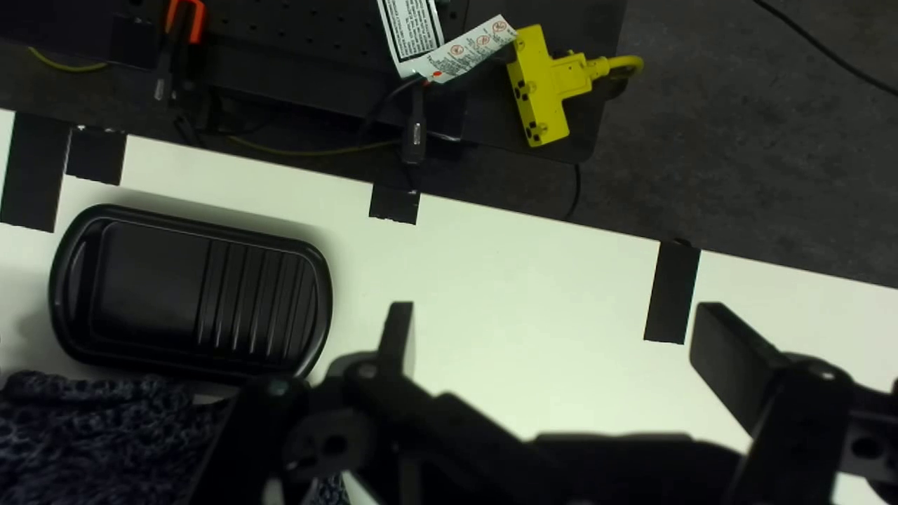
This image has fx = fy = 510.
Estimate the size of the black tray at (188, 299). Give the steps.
Real size ~ 25.7 cm
Edge pixels: (51, 276), (329, 322)
Apparent size = sqrt((329 - 51)**2 + (322 - 276)**2) = 282 px
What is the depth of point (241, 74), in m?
0.486
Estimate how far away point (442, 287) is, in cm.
55.2
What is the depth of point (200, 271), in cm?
51.9
